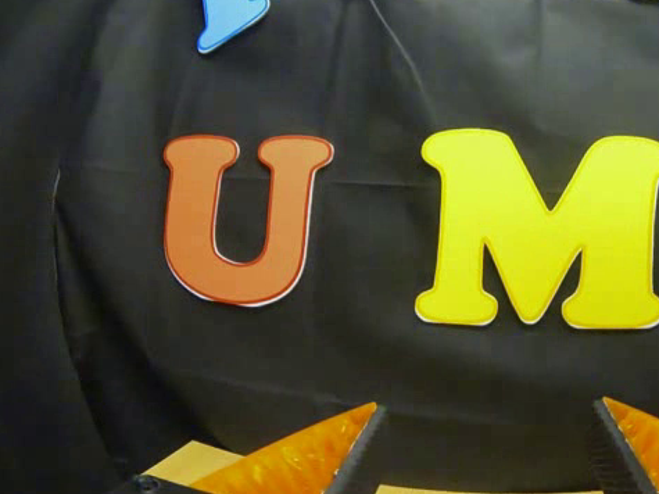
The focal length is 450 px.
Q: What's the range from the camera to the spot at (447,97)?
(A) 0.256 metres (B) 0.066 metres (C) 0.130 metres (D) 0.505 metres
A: (D)
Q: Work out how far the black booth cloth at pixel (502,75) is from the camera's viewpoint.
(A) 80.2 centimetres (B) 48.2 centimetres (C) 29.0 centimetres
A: (B)
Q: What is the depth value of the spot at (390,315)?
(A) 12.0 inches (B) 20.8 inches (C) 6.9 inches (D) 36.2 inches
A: (B)
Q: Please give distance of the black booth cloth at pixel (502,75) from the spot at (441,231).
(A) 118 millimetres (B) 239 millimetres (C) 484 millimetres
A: (B)
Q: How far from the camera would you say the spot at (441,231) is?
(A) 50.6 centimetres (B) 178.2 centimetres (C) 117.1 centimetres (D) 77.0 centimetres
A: (A)
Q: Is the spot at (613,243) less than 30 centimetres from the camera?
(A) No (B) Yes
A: (A)
